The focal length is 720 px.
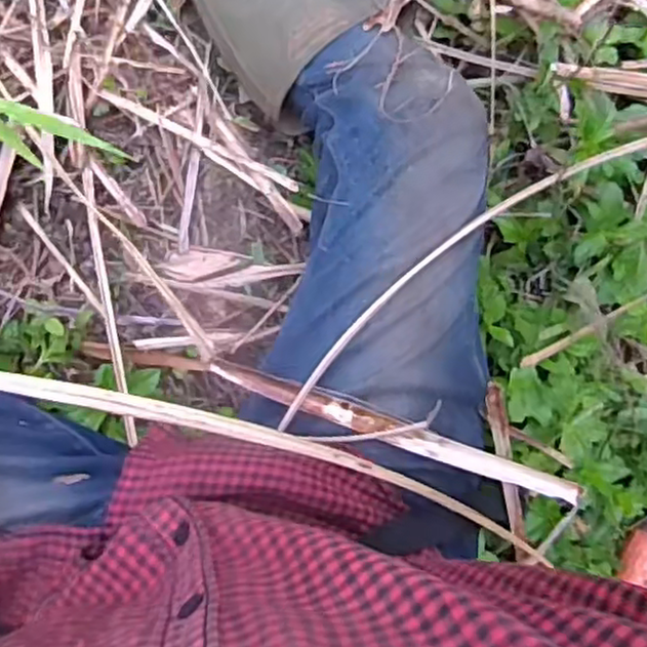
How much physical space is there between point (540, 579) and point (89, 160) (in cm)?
51.0

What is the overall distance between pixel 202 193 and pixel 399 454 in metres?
0.317

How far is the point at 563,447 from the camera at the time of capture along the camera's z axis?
575 millimetres

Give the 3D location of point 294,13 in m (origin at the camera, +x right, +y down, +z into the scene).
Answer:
(-0.024, -0.255, 0.574)

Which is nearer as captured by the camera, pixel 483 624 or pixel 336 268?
pixel 483 624

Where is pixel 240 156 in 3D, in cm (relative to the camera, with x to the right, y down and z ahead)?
(-7.5, -15.1, 63.5)

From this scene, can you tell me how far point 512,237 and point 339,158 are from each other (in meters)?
0.182

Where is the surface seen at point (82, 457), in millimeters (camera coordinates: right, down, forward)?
(-183, 101, 544)

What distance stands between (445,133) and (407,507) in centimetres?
26.4

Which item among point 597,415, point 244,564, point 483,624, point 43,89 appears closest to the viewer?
point 483,624

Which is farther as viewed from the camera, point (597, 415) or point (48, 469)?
point (597, 415)

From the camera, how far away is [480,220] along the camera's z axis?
0.513 meters

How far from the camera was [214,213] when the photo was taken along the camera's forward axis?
673mm

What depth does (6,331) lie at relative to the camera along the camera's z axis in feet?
2.011

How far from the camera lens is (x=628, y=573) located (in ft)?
2.037

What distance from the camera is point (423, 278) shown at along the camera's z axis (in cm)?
51.5

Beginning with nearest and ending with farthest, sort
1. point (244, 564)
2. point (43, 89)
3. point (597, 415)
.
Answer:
point (244, 564) → point (597, 415) → point (43, 89)

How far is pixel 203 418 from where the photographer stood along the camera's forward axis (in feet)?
1.338

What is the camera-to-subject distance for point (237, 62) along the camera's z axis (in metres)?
0.618

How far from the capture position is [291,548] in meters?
0.321

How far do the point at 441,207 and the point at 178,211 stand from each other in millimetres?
281

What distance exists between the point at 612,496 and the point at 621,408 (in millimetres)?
71
